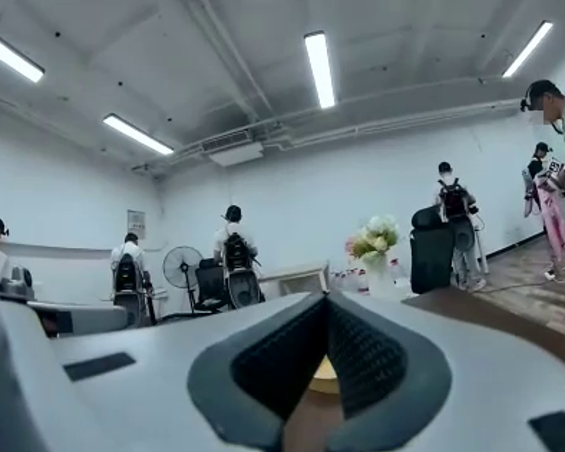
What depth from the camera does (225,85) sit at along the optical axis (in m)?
2.581

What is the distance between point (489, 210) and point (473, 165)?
2.807 feet

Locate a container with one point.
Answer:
(320, 375)

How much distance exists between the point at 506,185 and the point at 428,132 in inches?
71.14

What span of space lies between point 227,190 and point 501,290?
4.478 m

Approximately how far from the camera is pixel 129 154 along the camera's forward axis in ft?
11.864

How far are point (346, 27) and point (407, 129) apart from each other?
2124 millimetres

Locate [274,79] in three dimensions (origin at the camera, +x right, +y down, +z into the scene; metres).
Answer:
(-0.205, -2.177, 2.850)

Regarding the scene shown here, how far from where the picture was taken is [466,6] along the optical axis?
1335 mm

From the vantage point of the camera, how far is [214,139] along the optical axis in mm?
3352

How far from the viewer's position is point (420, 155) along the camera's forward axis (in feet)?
10.263

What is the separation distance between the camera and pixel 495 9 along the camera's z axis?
3.938 feet

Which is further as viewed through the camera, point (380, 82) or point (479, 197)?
point (380, 82)

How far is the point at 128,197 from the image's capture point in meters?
3.817

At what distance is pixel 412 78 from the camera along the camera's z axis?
2903mm

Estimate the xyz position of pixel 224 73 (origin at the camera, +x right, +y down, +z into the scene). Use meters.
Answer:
(-0.832, -1.886, 2.389)

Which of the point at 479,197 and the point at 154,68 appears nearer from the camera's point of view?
the point at 154,68
